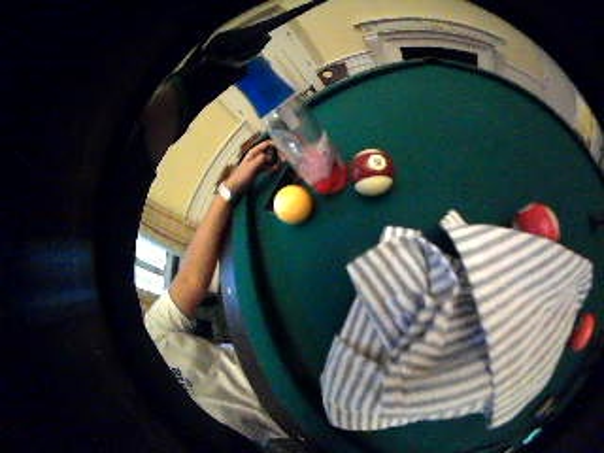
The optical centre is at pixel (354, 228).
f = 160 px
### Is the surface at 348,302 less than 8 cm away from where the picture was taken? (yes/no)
No

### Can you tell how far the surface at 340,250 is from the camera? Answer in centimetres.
About 18.5 cm

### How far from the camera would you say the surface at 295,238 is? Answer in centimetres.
About 22.0 cm

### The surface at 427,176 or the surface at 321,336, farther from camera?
The surface at 427,176

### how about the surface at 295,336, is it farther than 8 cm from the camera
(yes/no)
Yes

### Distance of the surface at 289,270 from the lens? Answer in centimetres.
About 19.9 cm

